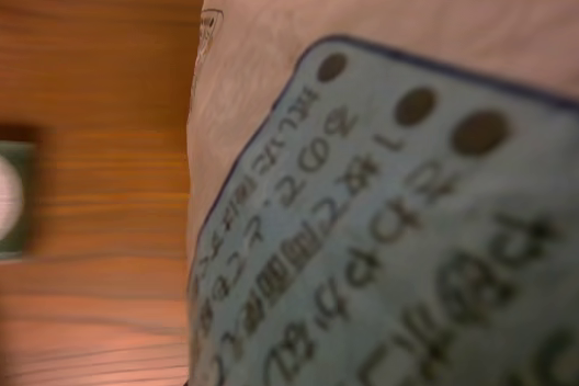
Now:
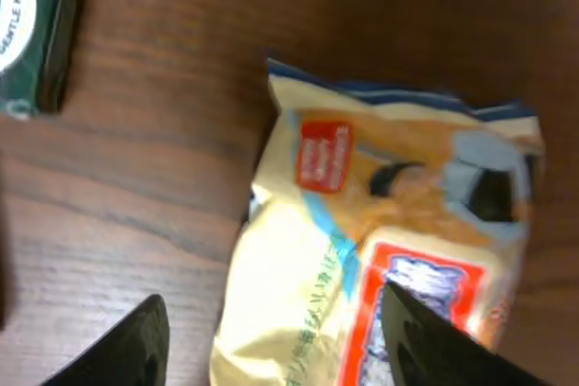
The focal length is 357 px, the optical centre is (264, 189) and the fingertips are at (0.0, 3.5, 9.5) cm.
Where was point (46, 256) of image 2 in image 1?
[45, 360]
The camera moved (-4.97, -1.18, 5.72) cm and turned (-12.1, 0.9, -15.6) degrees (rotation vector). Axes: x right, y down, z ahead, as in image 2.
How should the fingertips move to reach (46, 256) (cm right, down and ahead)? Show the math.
In image 1: (45, 360)
Lens distortion: small
Corrected for the turn = (45, 360) rotated by (12.1, -0.9, 15.6) degrees = (24, 216)
Parallax in y = 216 − 256 = -40 px
Pixels from centre = 216 − 189 = 27 px
Depth = (focal length × move down − pixels from centre × move ahead) / parallax = (357 × (-1.18) − 27 × 5.72) / (-40) = (-421.26 − 154.44) / (-40) = -575.7 / (-40) = 14.4 cm
Right of the camera = (x − centre x) × depth / focal length = (46 − 264) × 14.4 / 357 = -8.8 cm
Down from the camera = (y − centre y) × depth / focal length = (256 − 189) × 14.4 / 357 = 2.7 cm
From the fingertips = (right, down, depth) − fingertips = (-8.8, 2.7, 14.4) − (0.0, 3.5, 9.5) = (-8.8, -0.8, 4.9) cm
Between the fingers? no
